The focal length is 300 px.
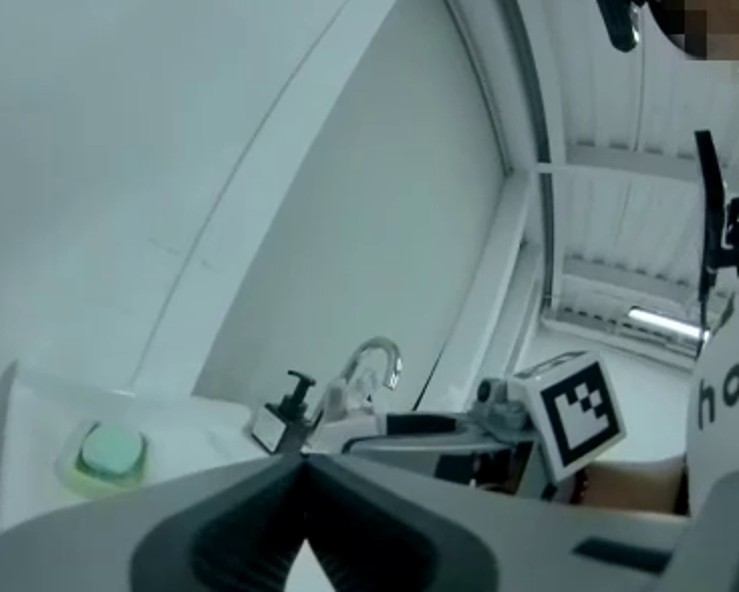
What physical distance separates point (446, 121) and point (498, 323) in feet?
6.52

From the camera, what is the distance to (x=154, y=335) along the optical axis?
33.4cm

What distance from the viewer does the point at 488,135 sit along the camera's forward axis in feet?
5.61

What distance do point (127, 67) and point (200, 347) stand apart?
385 millimetres

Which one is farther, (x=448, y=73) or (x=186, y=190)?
(x=448, y=73)

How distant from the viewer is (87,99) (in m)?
0.21

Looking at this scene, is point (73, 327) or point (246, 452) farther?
point (246, 452)

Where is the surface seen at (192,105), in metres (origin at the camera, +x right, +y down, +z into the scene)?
(-0.216, -0.250, 0.311)

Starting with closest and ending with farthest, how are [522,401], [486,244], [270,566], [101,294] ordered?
[270,566], [522,401], [101,294], [486,244]

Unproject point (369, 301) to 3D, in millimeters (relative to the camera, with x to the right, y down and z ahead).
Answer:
(1, 17, 1053)

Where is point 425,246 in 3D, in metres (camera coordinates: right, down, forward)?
(0.243, -0.210, 1.307)

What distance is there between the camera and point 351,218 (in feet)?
2.88

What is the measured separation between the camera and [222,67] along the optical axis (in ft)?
1.07

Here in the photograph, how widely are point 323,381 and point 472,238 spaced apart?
4.210 ft

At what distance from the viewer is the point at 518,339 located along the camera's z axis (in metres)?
3.46

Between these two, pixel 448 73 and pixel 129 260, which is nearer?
pixel 129 260

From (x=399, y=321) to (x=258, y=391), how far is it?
69.5cm

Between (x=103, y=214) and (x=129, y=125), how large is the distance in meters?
0.11

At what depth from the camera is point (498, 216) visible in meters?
2.03

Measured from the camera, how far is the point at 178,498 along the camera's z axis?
0.199 feet

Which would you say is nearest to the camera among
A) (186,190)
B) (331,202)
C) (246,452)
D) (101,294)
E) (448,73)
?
(101,294)

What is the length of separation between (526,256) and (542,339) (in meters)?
2.25

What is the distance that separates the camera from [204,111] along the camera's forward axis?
0.33m
